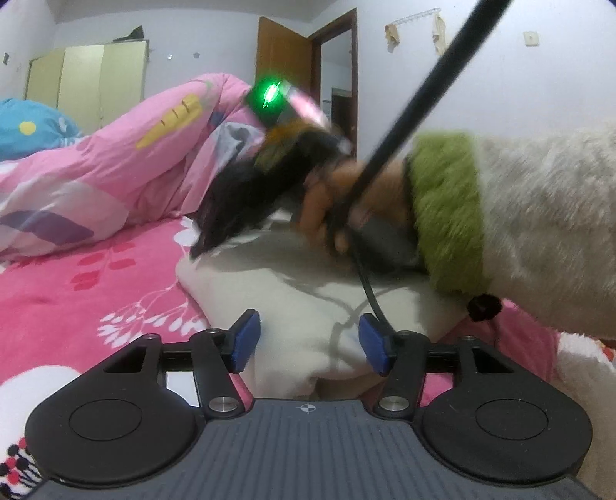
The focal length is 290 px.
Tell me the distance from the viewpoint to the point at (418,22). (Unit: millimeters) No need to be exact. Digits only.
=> 1289
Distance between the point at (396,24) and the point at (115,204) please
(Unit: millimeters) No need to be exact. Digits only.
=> 2046
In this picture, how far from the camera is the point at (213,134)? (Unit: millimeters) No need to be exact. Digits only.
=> 608
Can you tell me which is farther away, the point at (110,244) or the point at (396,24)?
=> point at (396,24)
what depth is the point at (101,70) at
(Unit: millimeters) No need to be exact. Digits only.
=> 1394
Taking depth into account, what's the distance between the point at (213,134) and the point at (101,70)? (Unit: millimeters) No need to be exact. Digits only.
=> 1896
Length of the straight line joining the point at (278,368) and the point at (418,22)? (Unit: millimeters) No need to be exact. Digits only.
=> 2045
